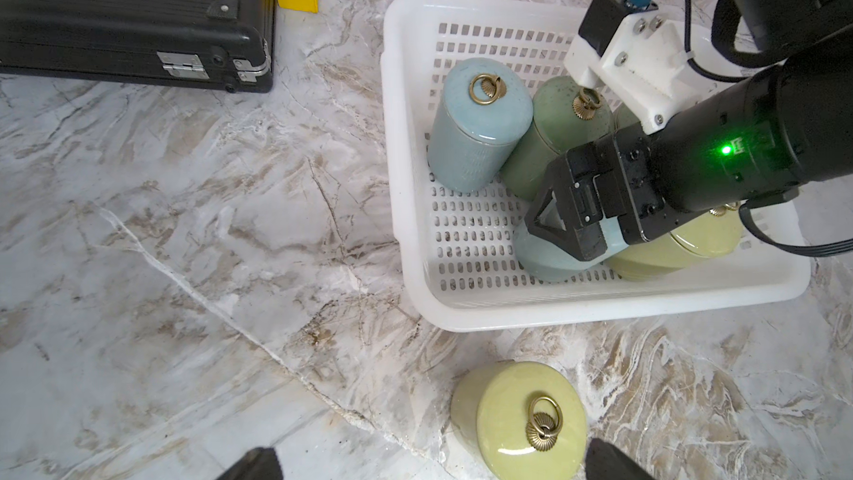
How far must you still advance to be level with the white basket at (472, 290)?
Estimated 21.5 cm.
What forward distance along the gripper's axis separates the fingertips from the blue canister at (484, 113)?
21.9 cm.
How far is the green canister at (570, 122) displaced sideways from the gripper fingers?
About 11.5 cm right.
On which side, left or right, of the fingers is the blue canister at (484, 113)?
Right for the blue canister at (484, 113).
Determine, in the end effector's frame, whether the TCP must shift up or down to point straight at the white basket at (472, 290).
It's down in the gripper's frame.
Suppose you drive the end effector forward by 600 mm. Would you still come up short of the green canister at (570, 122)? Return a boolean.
False
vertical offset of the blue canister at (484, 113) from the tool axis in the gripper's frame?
It's 8.2 cm up in the gripper's frame.
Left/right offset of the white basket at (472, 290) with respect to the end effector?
From here, 3.8 cm right.
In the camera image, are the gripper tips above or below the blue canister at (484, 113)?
In the camera image, the gripper tips are below the blue canister at (484, 113).
